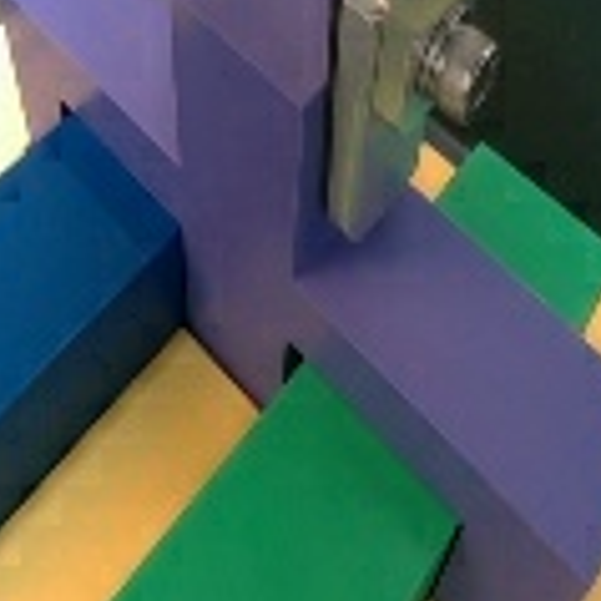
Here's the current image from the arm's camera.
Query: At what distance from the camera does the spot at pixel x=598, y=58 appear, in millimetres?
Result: 255mm.
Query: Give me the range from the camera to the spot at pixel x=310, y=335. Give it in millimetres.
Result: 149mm.
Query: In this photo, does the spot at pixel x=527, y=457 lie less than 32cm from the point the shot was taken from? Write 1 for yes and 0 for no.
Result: 1
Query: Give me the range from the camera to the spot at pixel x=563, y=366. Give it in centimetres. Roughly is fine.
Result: 14cm.
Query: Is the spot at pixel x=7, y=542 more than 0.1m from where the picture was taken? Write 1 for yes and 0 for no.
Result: 1
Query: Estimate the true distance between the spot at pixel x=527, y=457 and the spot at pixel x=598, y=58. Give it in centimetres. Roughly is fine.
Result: 16cm.
